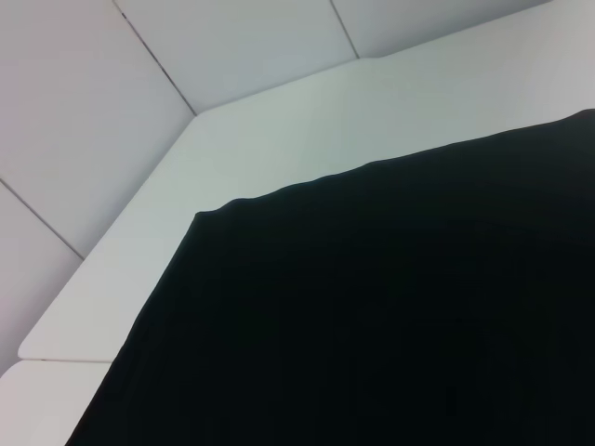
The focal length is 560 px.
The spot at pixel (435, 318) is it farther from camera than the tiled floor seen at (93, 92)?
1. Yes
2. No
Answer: 2
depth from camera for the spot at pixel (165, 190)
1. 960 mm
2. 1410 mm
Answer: 1
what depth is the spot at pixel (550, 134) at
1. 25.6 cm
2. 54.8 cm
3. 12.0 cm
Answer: 2
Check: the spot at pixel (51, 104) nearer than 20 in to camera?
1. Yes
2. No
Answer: 2
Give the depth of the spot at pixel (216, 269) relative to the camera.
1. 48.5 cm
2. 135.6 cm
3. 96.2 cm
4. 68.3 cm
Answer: 4
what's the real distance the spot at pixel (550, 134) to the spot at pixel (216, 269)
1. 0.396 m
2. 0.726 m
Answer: 1
